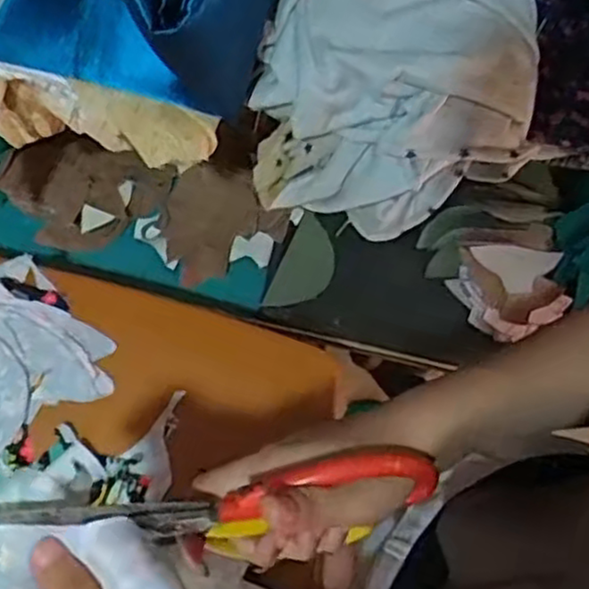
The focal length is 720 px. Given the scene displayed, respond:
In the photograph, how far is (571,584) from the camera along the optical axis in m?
0.277

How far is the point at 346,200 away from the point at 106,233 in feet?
0.997

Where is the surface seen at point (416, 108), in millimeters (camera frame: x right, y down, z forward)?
(76, -116, 442)

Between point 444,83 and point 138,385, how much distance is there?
1.105 ft

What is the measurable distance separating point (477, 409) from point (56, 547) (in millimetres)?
207

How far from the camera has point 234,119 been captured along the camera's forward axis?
1.625 ft

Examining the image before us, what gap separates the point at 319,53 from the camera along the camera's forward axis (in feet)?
1.479

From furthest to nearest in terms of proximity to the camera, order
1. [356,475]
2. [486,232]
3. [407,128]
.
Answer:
1. [486,232]
2. [407,128]
3. [356,475]

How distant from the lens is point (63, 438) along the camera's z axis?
562 mm

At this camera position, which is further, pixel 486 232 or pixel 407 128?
pixel 486 232

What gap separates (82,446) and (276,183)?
252 mm

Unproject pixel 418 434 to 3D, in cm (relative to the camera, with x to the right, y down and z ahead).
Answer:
(6.0, 6.7, 36.4)

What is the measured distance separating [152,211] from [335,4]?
36.3 centimetres

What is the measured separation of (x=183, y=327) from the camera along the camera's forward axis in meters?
0.608

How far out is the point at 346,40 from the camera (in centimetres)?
44.5

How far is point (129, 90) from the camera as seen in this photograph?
474 mm

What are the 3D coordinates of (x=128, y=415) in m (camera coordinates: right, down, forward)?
(-0.134, 0.097, 0.582)

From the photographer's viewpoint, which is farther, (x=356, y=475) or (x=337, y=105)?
(x=337, y=105)

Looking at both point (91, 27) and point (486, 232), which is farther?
point (486, 232)

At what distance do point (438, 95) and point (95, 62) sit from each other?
0.226 m

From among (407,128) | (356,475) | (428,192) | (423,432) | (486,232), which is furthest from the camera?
(486,232)

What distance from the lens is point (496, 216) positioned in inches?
27.84

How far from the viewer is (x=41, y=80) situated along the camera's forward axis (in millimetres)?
474
